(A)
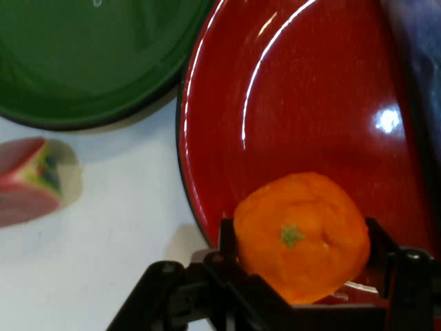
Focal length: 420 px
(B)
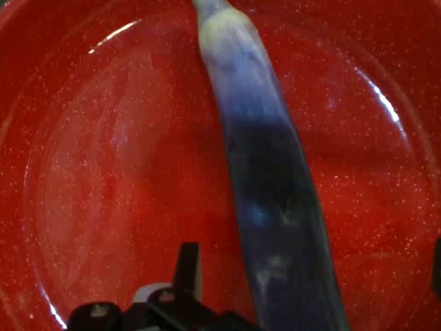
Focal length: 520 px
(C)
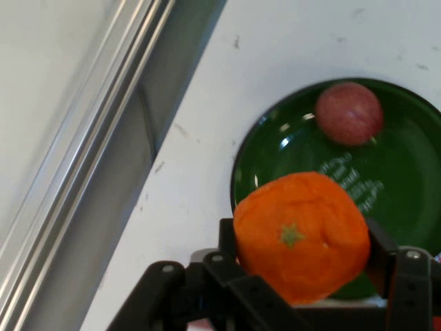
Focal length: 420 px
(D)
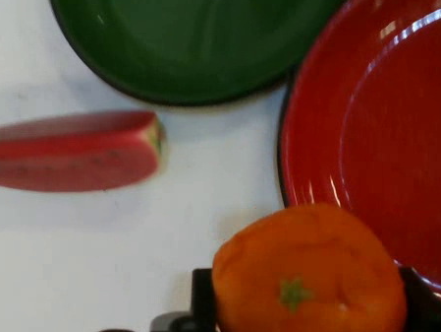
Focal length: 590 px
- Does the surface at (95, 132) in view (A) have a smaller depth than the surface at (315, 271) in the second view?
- nope
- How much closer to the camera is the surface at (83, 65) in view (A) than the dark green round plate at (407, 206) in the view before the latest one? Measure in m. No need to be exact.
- 0.12m
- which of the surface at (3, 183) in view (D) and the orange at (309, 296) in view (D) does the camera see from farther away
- the surface at (3, 183) in view (D)
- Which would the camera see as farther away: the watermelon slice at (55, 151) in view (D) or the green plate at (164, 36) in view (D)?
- the green plate
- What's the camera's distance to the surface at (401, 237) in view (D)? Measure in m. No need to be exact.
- 0.37m
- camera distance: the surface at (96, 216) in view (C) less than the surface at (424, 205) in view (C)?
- nope
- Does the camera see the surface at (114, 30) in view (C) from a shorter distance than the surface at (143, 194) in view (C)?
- nope
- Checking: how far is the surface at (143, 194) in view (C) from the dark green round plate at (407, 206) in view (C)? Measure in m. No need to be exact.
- 0.30m
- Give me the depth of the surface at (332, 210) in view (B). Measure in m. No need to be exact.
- 0.23m
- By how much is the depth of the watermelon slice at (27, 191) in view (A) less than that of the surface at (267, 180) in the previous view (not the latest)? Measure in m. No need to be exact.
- 0.23m
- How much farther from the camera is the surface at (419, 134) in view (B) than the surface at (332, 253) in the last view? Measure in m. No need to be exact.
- 0.07m
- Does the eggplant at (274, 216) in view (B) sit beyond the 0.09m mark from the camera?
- yep
